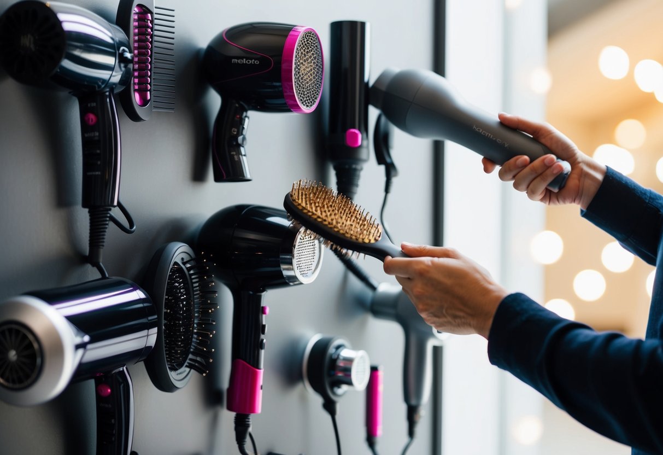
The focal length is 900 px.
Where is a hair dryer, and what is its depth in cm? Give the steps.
Location: (451, 118)
Opposite edges: (376, 82), (569, 171)
Apparent size = sqrt((569 - 376)^2 + (171 - 82)^2) = 213 px
Real size: about 27.3 cm
Distance = focal length * real size / apparent size = 900 * 27.3 / 213 = 115.4 cm
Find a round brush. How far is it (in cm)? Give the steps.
Location: (180, 315)
Opposite edges: (179, 388), (180, 243)
Apparent size = sqrt((180 - 179)^2 + (388 - 243)^2) = 145 px
Real size: about 16.0 cm
Distance = focal length * real size / apparent size = 900 * 16.0 / 145 = 99.3 cm
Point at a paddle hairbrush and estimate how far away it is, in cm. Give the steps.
Location: (338, 220)
Opposite edges: (289, 192), (406, 256)
Apparent size = sqrt((406 - 289)^2 + (256 - 192)^2) = 133 px
Real size: about 14.9 cm
Distance = focal length * real size / apparent size = 900 * 14.9 / 133 = 100.8 cm
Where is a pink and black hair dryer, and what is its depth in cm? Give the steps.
Location: (258, 83)
Opposite edges: (215, 180), (292, 25)
Apparent size = sqrt((292 - 215)^2 + (180 - 25)^2) = 173 px
Real size: about 19.9 cm
Distance = focal length * real size / apparent size = 900 * 19.9 / 173 = 103.5 cm
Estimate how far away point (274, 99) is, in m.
1.036
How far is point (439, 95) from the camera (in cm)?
114.8
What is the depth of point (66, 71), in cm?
83.9
